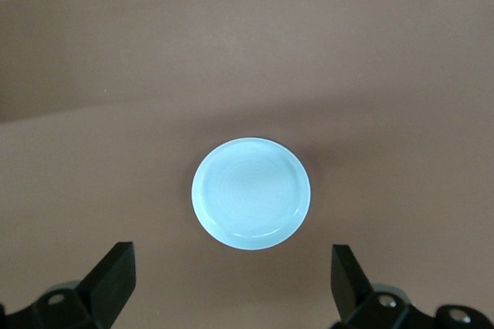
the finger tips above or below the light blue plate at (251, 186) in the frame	below
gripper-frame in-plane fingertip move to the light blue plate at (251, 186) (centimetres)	0.3 to the right and 7.2 down
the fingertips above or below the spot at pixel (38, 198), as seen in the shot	below
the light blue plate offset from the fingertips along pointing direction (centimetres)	36.7
